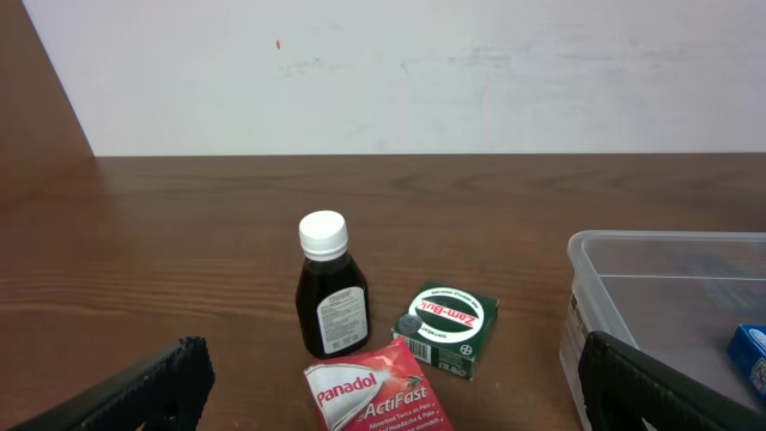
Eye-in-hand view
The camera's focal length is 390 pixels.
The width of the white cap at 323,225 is 2.9 centimetres.
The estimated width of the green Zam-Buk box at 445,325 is 6.1 centimetres.
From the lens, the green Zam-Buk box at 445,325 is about 28.2 centimetres away.
